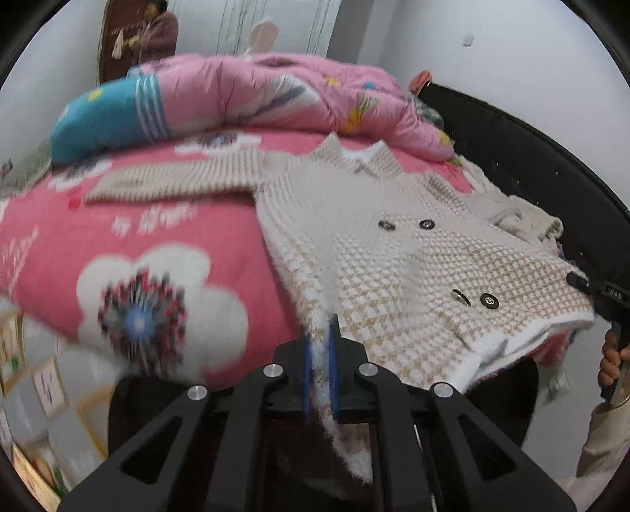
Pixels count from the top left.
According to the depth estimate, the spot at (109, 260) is 24.2 centimeters from the camera.
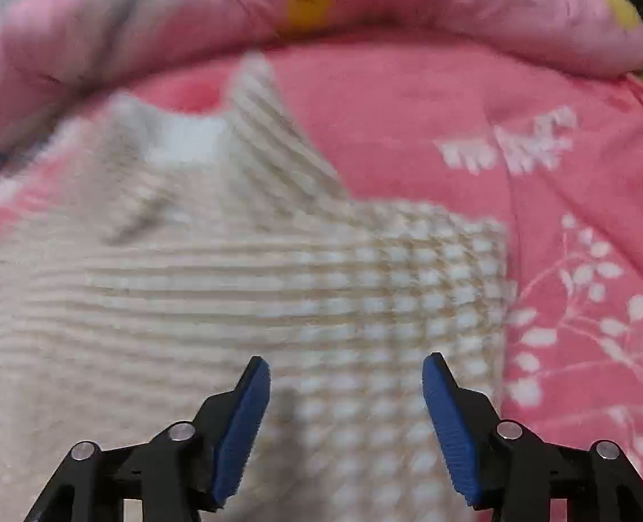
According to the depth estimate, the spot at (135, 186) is 24.7 centimeters from the camera.
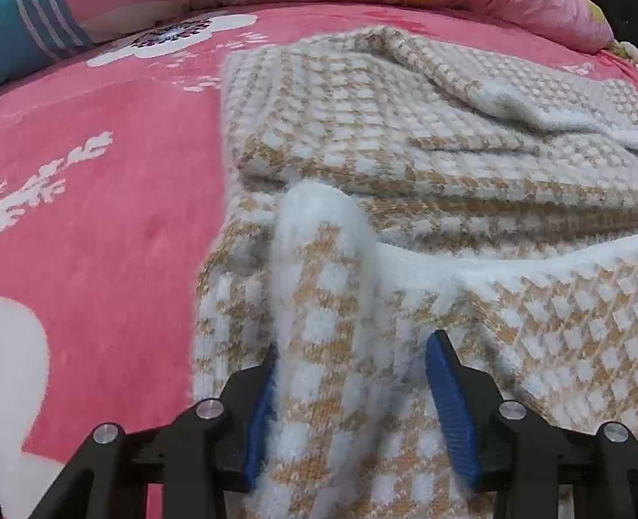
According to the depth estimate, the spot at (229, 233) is 11.6 centimeters from the camera.
